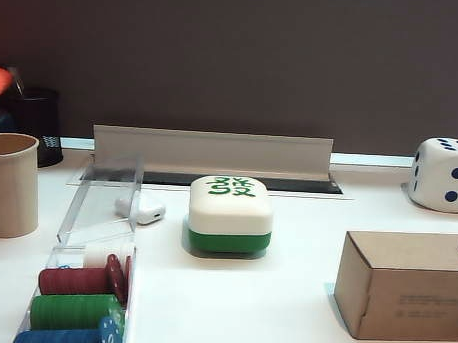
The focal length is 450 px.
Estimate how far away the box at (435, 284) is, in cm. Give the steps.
Actual span ≈ 8.8 cm
Opposite edges: (434, 339), (436, 234)
Apparent span = √((436 - 434)² + (339 - 234)²) = 105 px
Depth = focal length · actual span / apparent span = 450 · 8.8 / 105 = 37.7 cm
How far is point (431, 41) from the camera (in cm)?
66.5
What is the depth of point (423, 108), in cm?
71.3
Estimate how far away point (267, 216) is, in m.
0.449
